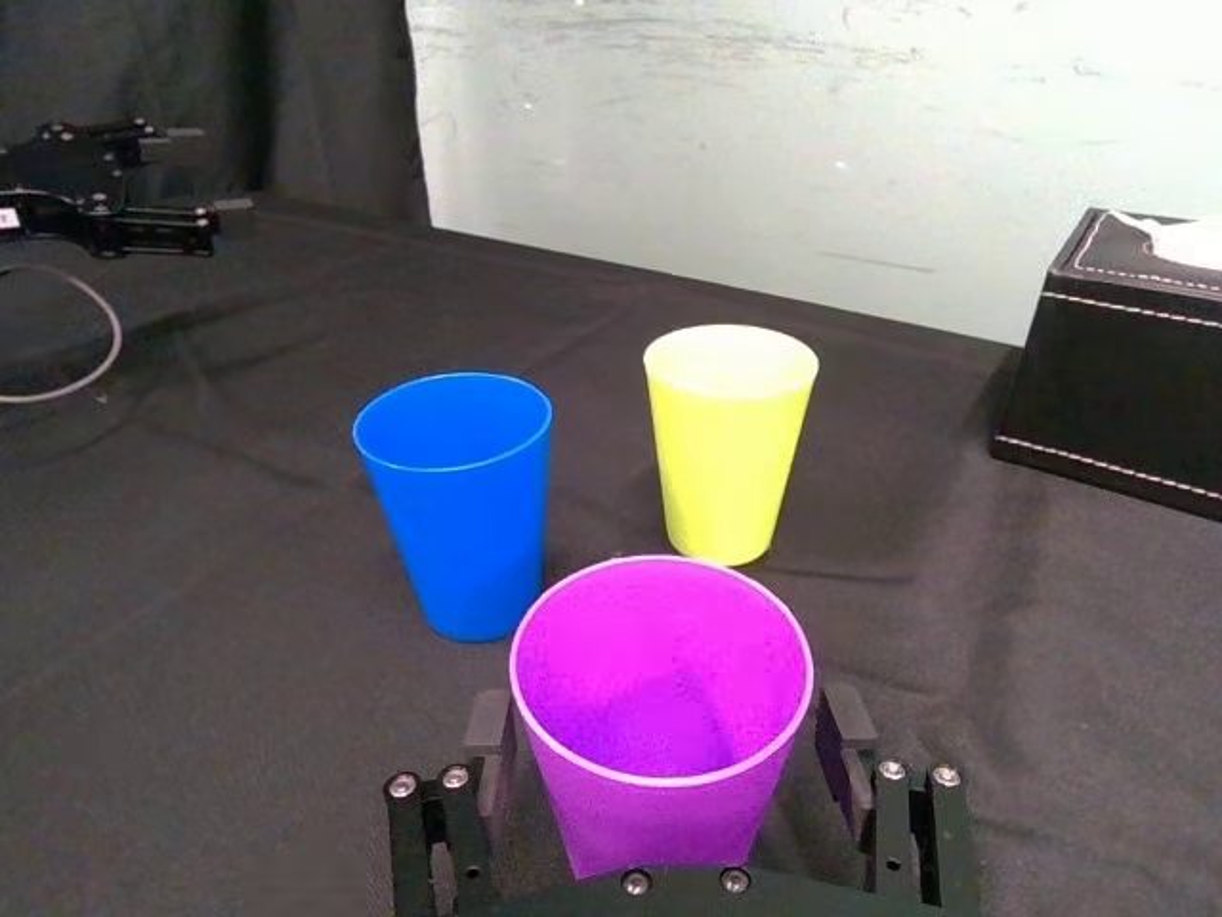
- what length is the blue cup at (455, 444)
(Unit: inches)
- 3.7 inches
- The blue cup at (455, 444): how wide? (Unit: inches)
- 2.1 inches
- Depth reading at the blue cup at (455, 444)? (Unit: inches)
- 11.1 inches
